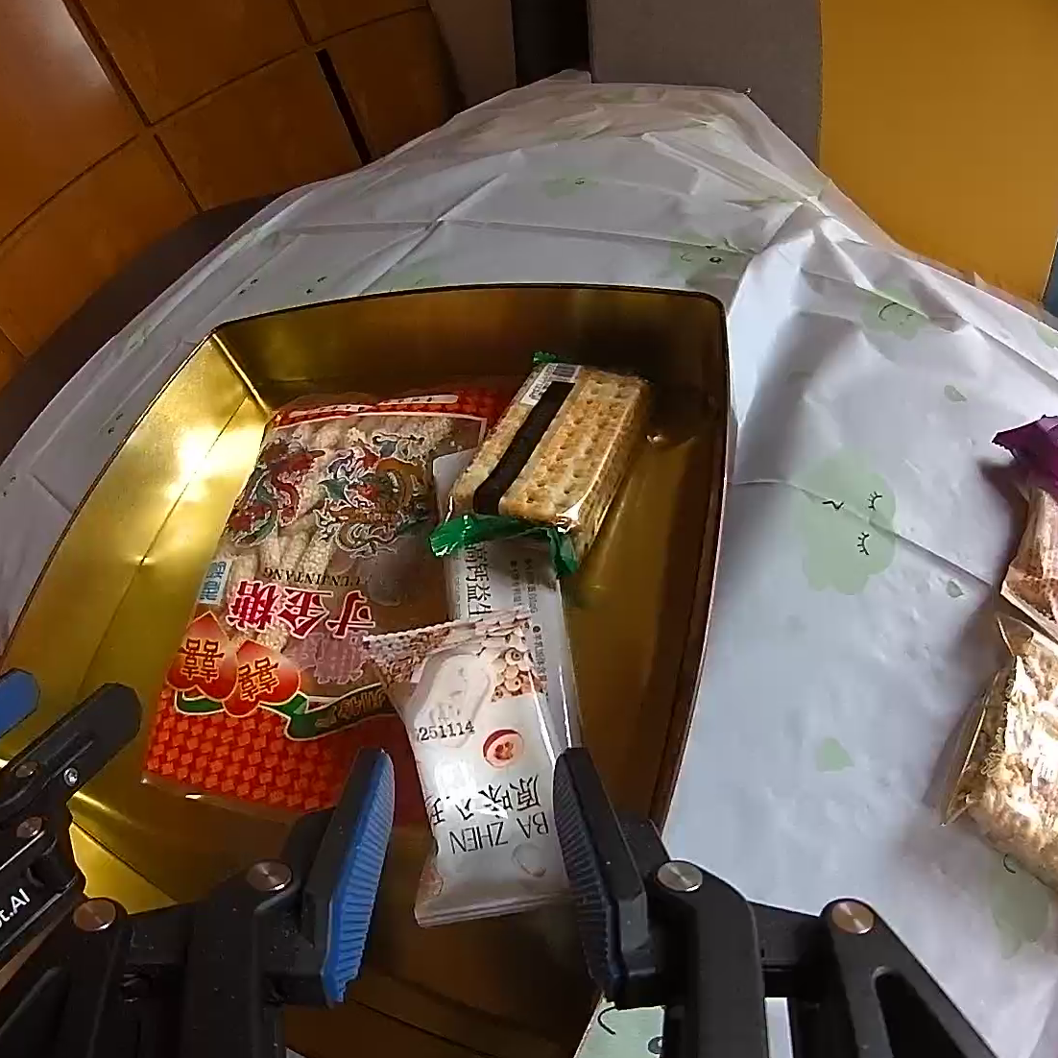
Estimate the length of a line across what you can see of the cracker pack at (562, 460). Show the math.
Actual size ≈ 5.2 cm
Edges: (494, 426), (619, 490)
Apparent size = sqrt((619 - 494)^2 + (490 - 426)^2) = 140 px
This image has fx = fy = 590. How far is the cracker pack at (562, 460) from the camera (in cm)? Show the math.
Depth = focal length * actual size / apparent size = 590 * 5.2 / 140 = 21.9 cm
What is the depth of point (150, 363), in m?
0.424
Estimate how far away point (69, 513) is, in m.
0.347
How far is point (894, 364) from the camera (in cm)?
21.9
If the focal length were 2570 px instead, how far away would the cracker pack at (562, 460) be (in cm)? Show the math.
Depth = focal length * actual size / apparent size = 2570 * 5.2 / 140 = 95.5 cm
